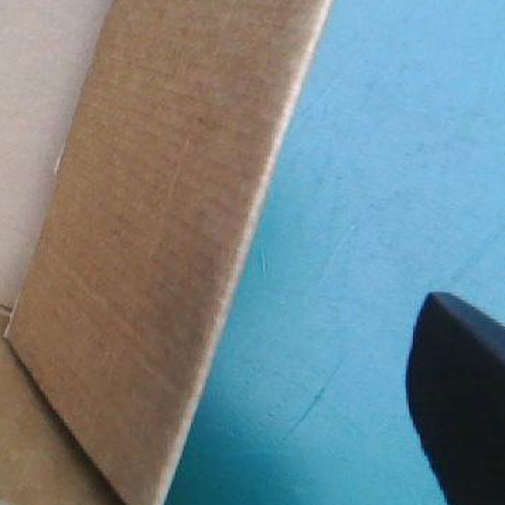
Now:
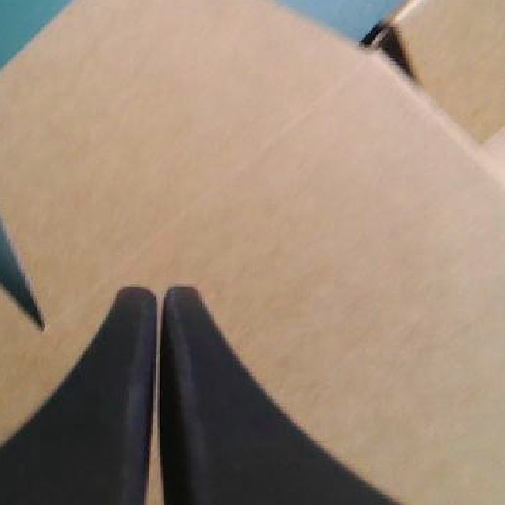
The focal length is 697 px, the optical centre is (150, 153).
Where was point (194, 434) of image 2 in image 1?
on the gripper
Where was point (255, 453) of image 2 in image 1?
on the gripper
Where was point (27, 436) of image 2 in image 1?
on the gripper
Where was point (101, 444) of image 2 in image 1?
on the gripper
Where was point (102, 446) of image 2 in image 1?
on the gripper
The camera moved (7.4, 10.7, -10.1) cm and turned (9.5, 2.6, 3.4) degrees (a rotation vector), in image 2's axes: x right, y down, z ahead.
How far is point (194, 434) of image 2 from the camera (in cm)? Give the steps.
Match in image 1: it moves with the camera, so can't triangulate
Depth by eye ≈ 7.6 cm
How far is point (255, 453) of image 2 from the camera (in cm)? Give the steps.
Match in image 1: it moves with the camera, so can't triangulate
Depth by eye ≈ 7.2 cm
